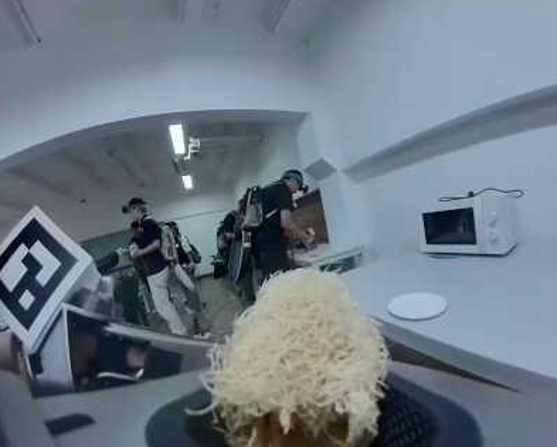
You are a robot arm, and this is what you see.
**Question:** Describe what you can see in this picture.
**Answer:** A pale, shaggy, stringy mass fills the foreground, with a white microwave and a round white plate on a table to the right, and several people wearing backpacks and headgear in the room behind.

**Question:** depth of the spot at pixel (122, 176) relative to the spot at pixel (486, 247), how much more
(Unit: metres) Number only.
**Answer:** 4.38

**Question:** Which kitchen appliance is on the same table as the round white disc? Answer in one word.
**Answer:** Microwave

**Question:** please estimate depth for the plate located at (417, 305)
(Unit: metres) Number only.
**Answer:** 0.44

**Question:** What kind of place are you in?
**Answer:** An indoor room with white walls

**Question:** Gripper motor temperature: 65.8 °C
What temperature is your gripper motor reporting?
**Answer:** 65.8 °C

